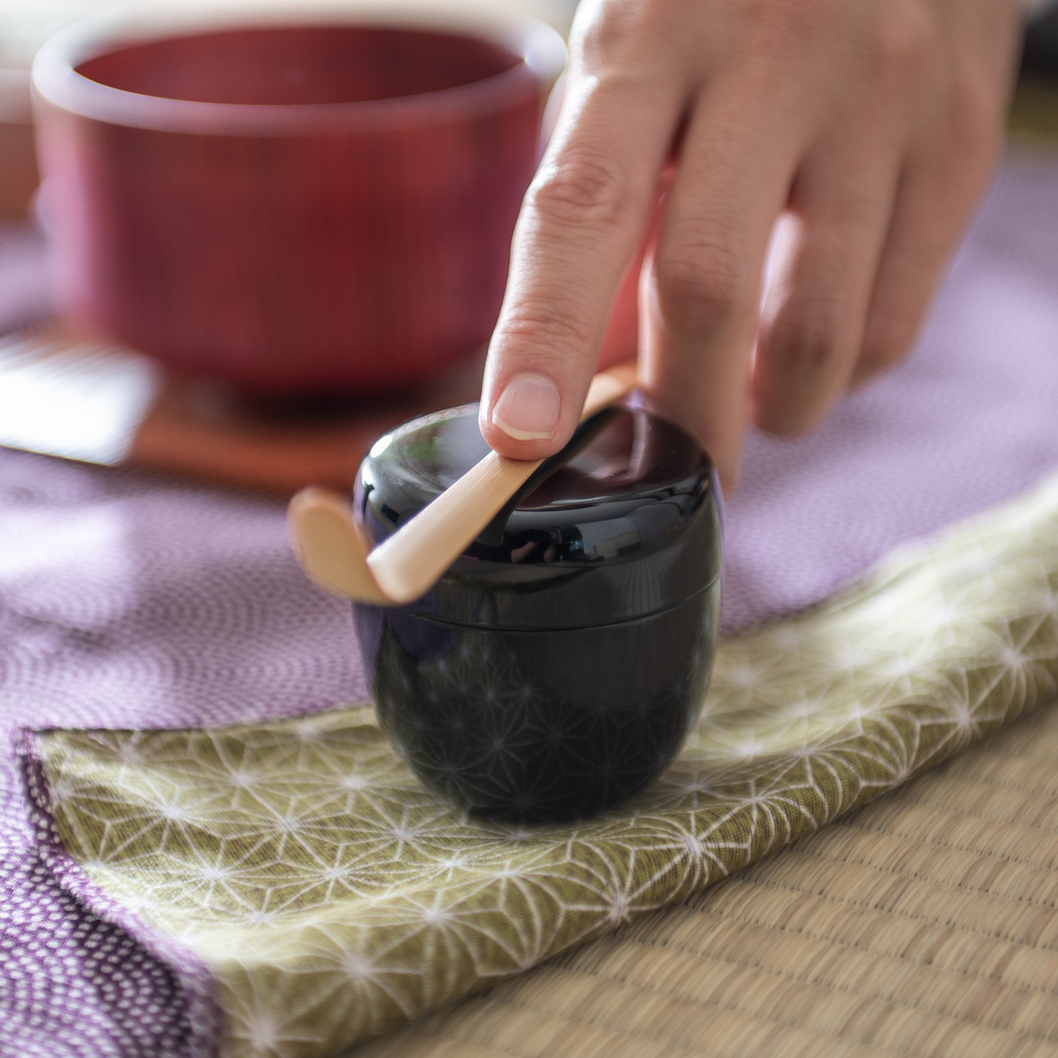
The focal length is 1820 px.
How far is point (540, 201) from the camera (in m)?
0.376
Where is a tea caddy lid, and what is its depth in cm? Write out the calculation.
Pixel: (561, 521)
Edge pixels: (354, 502), (719, 534)
Size in the image = √((719 − 354)² + (534 − 502)²) = 366 px
Actual size ≈ 6.8 cm
Depth = focal length × actual size / size in the image = 1820 × 6.8 / 366 = 33.8 cm
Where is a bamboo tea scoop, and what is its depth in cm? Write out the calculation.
Pixel: (427, 529)
Edge pixels: (313, 580), (634, 386)
Size in the image = √((634 − 313)² + (580 − 386)²) = 375 px
Actual size ≈ 6.2 cm
Depth = focal length × actual size / size in the image = 1820 × 6.2 / 375 = 30.1 cm
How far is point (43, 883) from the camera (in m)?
0.348
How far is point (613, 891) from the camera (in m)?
0.339
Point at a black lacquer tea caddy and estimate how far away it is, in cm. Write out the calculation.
Pixel: (550, 618)
Edge pixels: (486, 814), (620, 405)
Size in the image = √((620 − 486)² + (814 − 405)²) = 430 px
Actual size ≈ 8.1 cm
Depth = focal length × actual size / size in the image = 1820 × 8.1 / 430 = 34.3 cm
